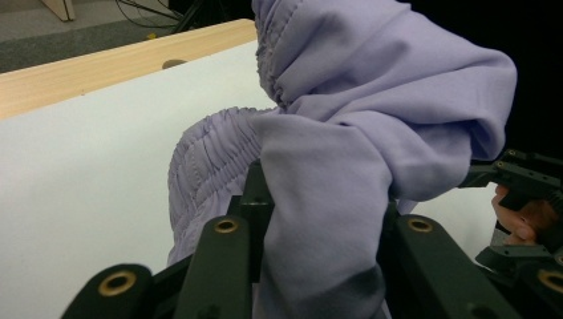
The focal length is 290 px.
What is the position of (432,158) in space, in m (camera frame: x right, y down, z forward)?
(0.041, 0.000, 0.079)

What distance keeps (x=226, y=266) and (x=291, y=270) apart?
0.021 metres

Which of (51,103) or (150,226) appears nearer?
(150,226)

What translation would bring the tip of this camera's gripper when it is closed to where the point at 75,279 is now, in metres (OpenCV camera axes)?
(-0.183, 0.094, 0.127)

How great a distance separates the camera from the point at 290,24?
0.091 metres

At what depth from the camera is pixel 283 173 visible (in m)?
0.077

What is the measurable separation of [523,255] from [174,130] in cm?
36.5

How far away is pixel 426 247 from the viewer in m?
0.064

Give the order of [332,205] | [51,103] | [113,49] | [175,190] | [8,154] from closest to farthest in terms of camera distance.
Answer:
1. [332,205]
2. [175,190]
3. [8,154]
4. [51,103]
5. [113,49]

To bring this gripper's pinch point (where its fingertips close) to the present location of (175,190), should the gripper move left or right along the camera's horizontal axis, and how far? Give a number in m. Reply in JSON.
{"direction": "left", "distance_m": 0.058}

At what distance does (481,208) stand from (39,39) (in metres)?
1.790

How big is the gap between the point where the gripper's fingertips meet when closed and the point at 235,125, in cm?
3.9

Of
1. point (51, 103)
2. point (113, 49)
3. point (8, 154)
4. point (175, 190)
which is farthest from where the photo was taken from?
point (113, 49)

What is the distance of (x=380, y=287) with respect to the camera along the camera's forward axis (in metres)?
0.072

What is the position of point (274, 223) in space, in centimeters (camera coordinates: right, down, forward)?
(-0.2, 1.7, 7.8)

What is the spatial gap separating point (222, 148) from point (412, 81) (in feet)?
0.239

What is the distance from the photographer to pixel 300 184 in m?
0.073

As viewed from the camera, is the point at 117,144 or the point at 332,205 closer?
the point at 332,205

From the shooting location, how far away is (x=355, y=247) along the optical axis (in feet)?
0.229

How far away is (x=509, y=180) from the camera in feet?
0.838

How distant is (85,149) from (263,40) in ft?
0.963

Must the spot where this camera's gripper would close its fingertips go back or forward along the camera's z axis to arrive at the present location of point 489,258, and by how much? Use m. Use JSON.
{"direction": "forward", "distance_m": 0.096}

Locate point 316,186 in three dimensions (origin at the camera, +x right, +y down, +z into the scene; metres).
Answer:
(0.009, 0.007, 0.072)

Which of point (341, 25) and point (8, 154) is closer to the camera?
point (341, 25)

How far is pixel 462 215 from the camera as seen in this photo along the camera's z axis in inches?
16.52

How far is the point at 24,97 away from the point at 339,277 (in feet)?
1.449

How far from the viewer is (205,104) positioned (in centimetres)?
41.0
